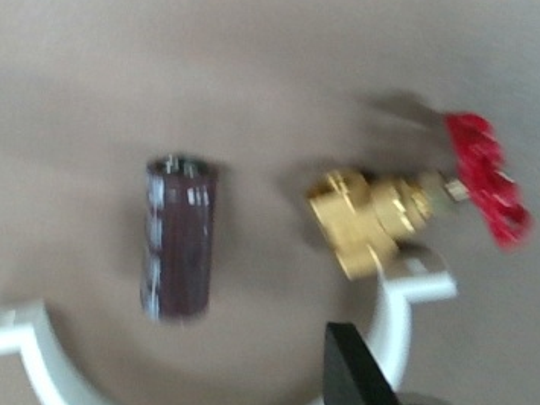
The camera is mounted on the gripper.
Rotate this picture by 180°. Which side is the red handle at (486, 177) on relative to the dark cylindrical capacitor at (178, 236), left or right?
Left.
If the camera swivels sideways, in which direction, left or right, does the red handle at (486, 177) get centred before it is lost?
Right.
